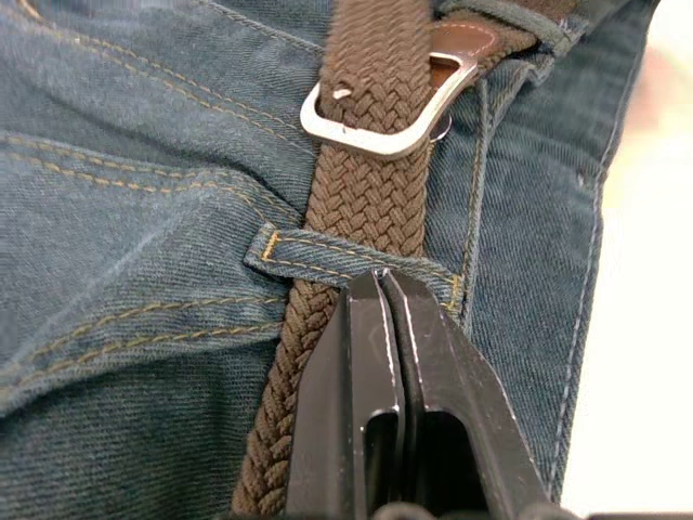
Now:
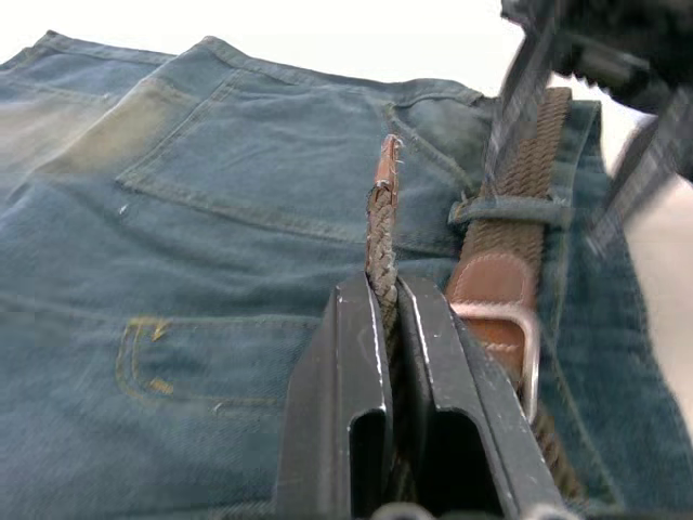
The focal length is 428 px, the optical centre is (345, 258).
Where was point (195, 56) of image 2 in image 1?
out of view
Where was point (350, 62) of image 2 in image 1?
out of view
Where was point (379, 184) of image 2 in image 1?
moved
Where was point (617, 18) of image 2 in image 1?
out of view
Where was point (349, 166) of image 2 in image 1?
out of view
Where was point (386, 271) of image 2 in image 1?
moved
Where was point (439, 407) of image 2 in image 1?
on the gripper
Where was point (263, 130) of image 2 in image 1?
out of view
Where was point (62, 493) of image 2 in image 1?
out of view
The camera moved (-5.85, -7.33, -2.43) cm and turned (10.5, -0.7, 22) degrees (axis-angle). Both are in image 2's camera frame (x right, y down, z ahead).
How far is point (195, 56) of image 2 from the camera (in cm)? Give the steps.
In image 1: out of view, so can't triangulate
Depth by eye ≈ 34.6 cm
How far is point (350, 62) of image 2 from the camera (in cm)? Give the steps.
In image 1: out of view, so can't triangulate
Depth by eye ≈ 35.9 cm
